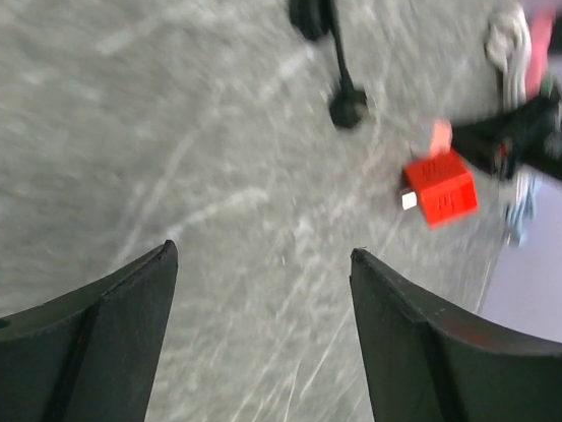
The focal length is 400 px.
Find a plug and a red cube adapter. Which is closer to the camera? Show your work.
Plug: at (349, 106), depth ~ 35.7 cm
Red cube adapter: at (441, 182), depth ~ 44.0 cm
Depths: 35.7 < 44.0
Closer to the camera: plug
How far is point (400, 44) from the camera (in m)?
0.426
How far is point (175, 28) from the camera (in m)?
0.262
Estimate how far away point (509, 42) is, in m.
0.547
